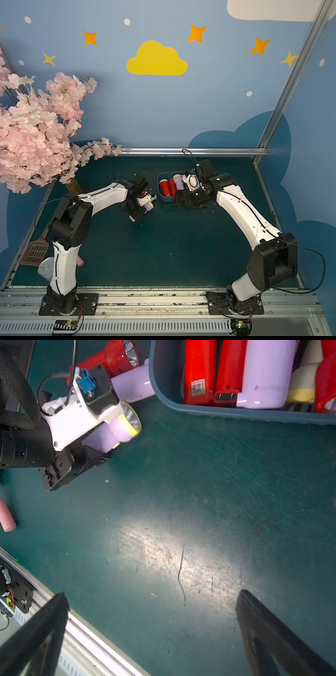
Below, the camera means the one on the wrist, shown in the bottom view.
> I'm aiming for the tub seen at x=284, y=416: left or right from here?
right
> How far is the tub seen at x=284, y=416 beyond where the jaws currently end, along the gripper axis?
0.108 m
